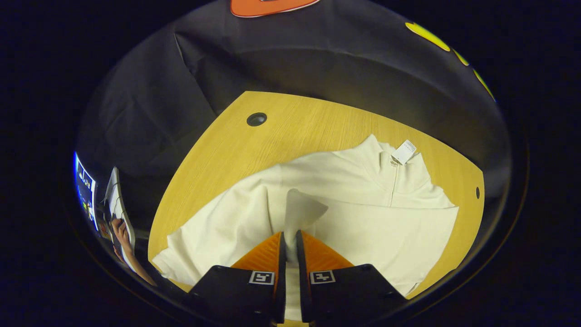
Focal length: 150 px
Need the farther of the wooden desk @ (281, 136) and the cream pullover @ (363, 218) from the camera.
The wooden desk.
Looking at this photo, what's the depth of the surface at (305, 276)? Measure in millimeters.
Around 63 mm.
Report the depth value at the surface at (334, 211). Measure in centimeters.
Around 22.2 cm.
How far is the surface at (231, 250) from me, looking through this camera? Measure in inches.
Around 7.7 in.
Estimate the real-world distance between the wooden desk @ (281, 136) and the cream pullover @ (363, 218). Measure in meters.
Around 0.256 m.
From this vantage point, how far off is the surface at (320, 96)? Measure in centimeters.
Around 38.8 cm.
